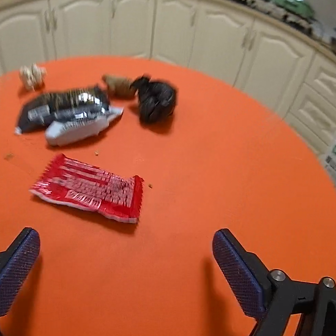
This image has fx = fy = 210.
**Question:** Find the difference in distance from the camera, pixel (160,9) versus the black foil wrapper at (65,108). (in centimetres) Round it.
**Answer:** 116 cm

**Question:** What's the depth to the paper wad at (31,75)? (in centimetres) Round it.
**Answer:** 20 cm

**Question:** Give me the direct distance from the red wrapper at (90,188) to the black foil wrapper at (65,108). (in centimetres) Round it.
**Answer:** 9 cm

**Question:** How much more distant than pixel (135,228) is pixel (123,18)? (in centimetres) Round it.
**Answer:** 111 cm

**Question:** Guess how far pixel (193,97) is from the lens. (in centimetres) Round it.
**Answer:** 24 cm

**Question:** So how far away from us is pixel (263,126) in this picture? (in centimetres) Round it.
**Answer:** 23 cm

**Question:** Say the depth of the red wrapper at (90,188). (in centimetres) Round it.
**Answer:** 13 cm

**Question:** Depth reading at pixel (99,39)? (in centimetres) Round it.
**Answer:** 122 cm

